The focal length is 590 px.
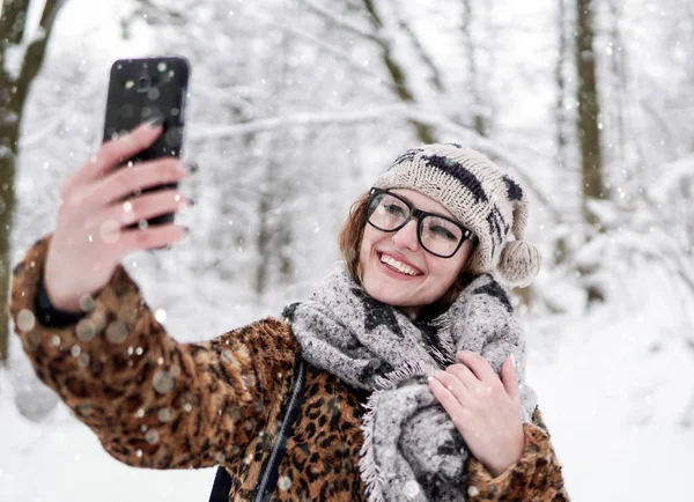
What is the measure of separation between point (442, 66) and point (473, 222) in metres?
6.89

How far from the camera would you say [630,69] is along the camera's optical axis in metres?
9.29

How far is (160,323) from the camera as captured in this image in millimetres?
1172

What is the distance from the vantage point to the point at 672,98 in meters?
9.69

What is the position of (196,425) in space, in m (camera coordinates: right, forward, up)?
(-0.33, 1.29, -0.38)

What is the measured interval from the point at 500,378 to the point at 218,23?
7931mm

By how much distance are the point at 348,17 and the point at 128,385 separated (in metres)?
7.65

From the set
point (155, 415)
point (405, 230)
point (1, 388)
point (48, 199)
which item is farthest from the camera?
point (48, 199)

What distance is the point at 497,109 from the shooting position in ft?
28.8

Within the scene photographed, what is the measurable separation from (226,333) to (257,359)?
0.39ft

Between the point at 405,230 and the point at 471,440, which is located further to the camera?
the point at 405,230

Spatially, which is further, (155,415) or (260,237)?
(260,237)

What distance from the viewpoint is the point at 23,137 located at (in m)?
7.56

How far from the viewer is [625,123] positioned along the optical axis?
10.2 m

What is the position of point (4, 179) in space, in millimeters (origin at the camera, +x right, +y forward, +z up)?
(-3438, 5898, 713)

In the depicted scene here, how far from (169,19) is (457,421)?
803 centimetres

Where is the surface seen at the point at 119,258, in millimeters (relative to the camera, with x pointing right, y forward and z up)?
(-368, 953, -12)

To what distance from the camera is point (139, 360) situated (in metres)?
1.11

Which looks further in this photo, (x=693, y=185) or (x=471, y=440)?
(x=693, y=185)

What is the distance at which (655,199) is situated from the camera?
488 cm

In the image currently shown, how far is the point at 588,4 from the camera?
7590mm

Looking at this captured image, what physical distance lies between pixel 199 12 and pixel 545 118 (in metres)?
5.64

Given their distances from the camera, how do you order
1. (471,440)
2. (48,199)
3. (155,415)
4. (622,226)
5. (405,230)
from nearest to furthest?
(155,415) < (471,440) < (405,230) < (622,226) < (48,199)
